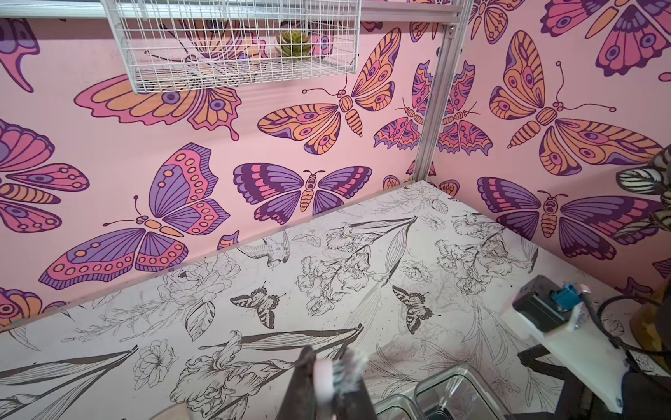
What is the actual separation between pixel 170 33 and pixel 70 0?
0.339 ft

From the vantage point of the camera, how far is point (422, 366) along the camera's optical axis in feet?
1.24

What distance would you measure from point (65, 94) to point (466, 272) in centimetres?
70.0

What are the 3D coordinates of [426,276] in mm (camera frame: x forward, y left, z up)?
(514, -177, -122)

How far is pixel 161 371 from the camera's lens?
352 mm

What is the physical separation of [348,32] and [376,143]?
0.918 feet

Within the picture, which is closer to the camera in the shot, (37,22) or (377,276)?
(37,22)

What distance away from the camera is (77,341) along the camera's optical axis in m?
0.38

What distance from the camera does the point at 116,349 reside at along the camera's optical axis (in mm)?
371

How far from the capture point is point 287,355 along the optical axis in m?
0.38

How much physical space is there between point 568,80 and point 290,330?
67.0 centimetres

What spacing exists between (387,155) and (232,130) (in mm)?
426

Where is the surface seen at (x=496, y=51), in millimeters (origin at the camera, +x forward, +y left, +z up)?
(603, -361, 334)

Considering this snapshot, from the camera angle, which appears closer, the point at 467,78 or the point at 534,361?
the point at 534,361

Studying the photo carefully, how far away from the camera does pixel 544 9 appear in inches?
20.41

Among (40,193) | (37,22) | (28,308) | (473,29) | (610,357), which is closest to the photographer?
(610,357)

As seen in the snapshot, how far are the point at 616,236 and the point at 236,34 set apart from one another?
772mm

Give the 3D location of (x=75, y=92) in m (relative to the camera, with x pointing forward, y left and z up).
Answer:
(0.347, 0.355, 0.150)

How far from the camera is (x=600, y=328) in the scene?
223 mm

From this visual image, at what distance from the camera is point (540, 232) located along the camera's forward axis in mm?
624

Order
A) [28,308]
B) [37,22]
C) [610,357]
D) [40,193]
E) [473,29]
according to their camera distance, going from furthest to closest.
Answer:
[473,29] > [28,308] > [40,193] > [37,22] > [610,357]

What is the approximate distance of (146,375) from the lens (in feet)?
1.14

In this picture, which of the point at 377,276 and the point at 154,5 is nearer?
the point at 154,5
